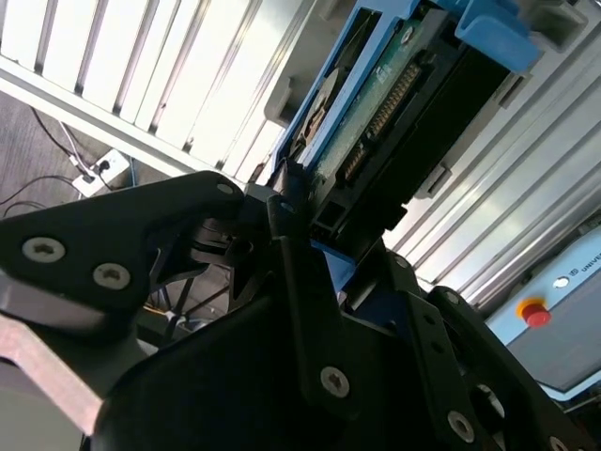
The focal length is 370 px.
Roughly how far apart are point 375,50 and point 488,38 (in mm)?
45

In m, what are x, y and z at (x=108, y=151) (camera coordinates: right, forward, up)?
(-0.669, 1.302, 0.253)

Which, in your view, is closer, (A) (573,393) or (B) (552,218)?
(B) (552,218)

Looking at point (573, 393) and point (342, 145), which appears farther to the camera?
point (573, 393)

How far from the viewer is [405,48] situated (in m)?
0.11

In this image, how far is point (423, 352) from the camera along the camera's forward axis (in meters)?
0.08

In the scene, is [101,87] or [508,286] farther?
[508,286]

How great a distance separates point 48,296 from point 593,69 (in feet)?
1.54

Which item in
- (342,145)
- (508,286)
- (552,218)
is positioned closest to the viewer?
(342,145)

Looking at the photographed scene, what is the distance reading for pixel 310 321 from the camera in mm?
75

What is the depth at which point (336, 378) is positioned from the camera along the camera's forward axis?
67 millimetres

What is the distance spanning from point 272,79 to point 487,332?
0.33 metres

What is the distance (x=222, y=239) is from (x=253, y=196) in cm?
1.8

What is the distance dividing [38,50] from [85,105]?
0.202 ft

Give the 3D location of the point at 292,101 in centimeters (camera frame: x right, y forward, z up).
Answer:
(-0.6, 36.9, 12.1)

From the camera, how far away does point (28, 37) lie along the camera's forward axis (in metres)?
0.35

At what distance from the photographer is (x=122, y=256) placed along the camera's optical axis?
0.241 ft

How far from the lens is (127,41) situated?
0.35 metres

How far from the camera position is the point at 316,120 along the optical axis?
6.61 inches

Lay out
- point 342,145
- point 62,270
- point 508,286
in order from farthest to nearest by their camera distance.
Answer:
1. point 508,286
2. point 342,145
3. point 62,270

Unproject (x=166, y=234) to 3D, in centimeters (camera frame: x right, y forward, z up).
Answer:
(-3.3, 9.2, -0.3)

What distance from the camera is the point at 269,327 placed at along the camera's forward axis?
0.08 metres
